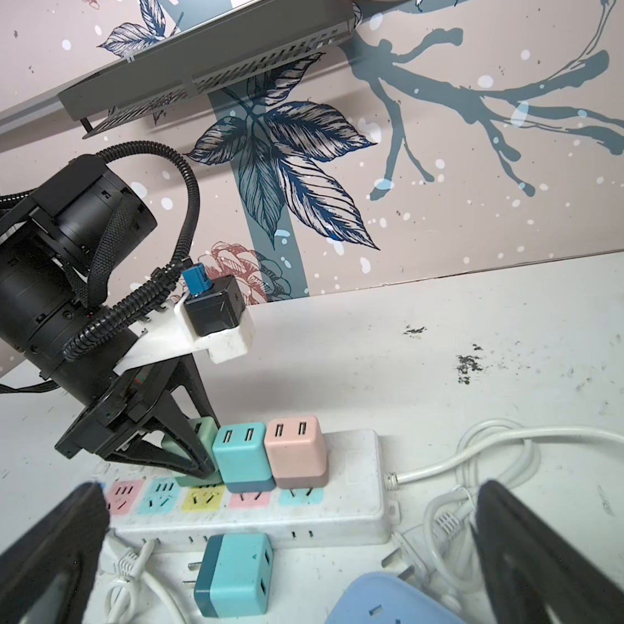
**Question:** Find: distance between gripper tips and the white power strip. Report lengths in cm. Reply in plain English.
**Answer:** From the end effector fingertips to the white power strip it is 19.8cm.

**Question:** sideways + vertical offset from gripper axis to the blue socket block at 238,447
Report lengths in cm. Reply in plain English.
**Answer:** The sideways and vertical offset from the gripper's axis to the blue socket block at 238,447 is 3.7cm to the left and 14.1cm down.

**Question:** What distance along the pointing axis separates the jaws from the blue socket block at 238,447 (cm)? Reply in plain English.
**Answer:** Measured along the approach axis, the fingertips are short of the blue socket block at 238,447 by 13.9cm.

